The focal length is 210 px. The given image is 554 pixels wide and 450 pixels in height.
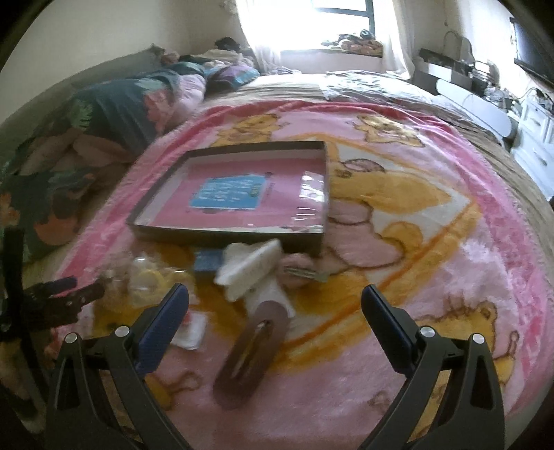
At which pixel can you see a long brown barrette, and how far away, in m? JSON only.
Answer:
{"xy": [252, 353], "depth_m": 0.150}

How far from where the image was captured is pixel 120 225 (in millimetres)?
338

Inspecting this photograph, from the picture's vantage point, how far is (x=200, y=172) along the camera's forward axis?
0.410 meters

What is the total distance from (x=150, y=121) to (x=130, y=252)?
418mm

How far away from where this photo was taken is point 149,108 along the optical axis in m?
0.463

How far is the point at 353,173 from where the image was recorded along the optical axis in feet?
1.127

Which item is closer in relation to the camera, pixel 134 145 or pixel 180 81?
pixel 134 145

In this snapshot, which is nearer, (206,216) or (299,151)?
(206,216)

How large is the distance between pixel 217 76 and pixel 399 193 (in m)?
1.274

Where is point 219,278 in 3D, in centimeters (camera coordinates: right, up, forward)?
(-5.2, -4.8, 19.1)

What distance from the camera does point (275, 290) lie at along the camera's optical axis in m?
0.205

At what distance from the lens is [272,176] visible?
35.7cm

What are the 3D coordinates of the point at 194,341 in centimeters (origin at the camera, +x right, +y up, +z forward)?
(-7.5, -10.7, 16.8)

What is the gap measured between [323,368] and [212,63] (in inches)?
84.18

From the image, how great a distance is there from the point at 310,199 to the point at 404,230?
140mm

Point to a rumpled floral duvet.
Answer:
(86, 138)

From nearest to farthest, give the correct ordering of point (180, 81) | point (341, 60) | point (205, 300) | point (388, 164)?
point (205, 300)
point (388, 164)
point (180, 81)
point (341, 60)

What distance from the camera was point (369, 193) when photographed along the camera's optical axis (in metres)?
0.304

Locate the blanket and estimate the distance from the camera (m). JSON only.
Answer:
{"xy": [433, 263], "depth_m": 0.203}

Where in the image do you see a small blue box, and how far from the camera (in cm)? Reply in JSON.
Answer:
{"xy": [208, 263], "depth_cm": 22.0}

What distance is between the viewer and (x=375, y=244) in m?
0.238
